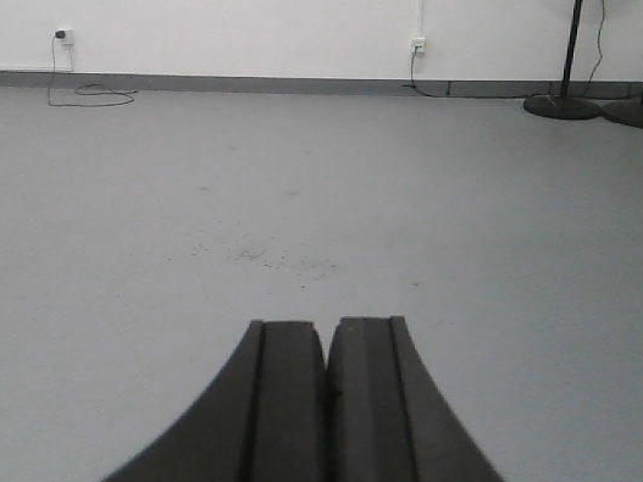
The spot at 255,388 and the spot at 565,11: which of them is farther from the lens? Answer in a sentence. Of the spot at 255,388 and the spot at 565,11, the one farther from the camera is the spot at 565,11.
The spot at 638,209 and the spot at 488,60: which of them is farther from the lens? Answer in a sentence. Of the spot at 638,209 and the spot at 488,60, the one farther from the camera is the spot at 488,60.
The white wall @ 254,3 and the spot at 116,292: which of them is farther from the lens? Answer in a sentence. Of the white wall @ 254,3 and the spot at 116,292, the one farther from the camera is the white wall @ 254,3.
